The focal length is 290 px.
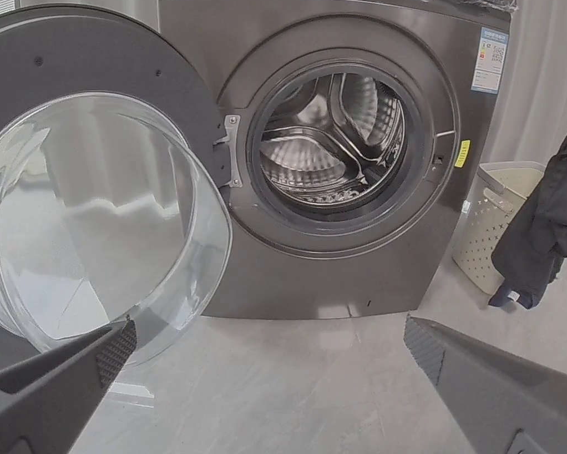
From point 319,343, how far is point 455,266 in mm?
577

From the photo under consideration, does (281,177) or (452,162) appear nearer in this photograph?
(452,162)

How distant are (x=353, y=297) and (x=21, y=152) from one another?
27.47 inches

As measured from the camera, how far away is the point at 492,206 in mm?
742

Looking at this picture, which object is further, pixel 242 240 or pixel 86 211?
pixel 242 240

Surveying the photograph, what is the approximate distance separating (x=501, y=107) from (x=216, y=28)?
120.0 centimetres

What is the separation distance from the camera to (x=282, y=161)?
2.574ft

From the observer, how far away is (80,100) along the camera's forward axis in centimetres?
20.9

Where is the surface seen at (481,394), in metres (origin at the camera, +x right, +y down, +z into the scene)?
(0.052, 0.046, 0.064)

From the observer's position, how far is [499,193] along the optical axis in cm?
70.7

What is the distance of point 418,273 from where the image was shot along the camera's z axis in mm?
680

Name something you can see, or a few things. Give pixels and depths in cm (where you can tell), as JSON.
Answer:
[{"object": "garment", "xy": [557, 208]}, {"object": "open door", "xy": [53, 187], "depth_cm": 21.4}, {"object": "grey washing machine", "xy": [337, 109], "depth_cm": 70.9}]

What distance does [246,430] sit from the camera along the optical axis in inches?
20.99

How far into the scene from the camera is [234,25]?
13.48 inches

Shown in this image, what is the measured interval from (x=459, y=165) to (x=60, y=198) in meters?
0.624

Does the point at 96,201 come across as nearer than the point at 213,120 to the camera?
Yes

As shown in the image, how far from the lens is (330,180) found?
82.2cm

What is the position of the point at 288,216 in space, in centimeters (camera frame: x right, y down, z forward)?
(0.9, -2.0, 55.9)
